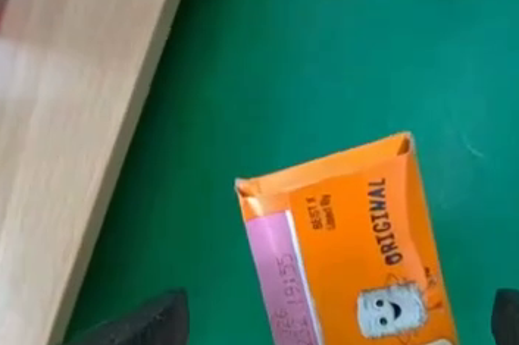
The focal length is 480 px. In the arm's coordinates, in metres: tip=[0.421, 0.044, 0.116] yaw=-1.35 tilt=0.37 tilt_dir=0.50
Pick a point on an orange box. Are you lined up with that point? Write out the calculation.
Orange box: at (335, 215)
Going straight down, the gripper lands at: (343, 308)
Gap right in the picture ≈ -0.001 m
Gap up in the picture ≈ 0.022 m
Picture right, in the arm's axes = (cos(yaw), sin(yaw)) = (cos(-1.35), sin(-1.35)) = (0.219, -0.976)
Picture up, in the arm's axes = (-sin(yaw), cos(yaw)) = (0.976, 0.219)
Move = gap right * picture right + gap up * picture up = -0.001 * (0.219, -0.976) + 0.022 * (0.976, 0.219) = (0.021, 0.006) m
Goal = tip + move = (0.421, 0.044) + (0.021, 0.006) = (0.442, 0.050) m
Distance to move = sqrt(0.021^2 + 0.006^2) = 0.022 m
Lined up (within 0.02 m)? 0.022 >= 0.02, so no
